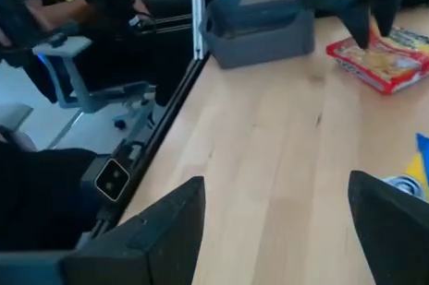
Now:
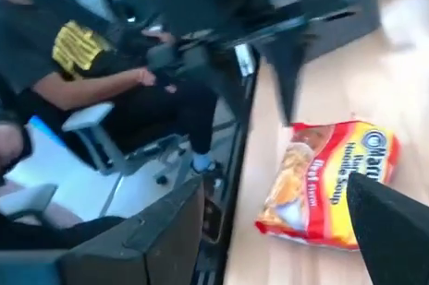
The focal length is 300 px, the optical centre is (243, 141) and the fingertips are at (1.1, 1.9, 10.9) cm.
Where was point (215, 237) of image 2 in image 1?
[116, 196]
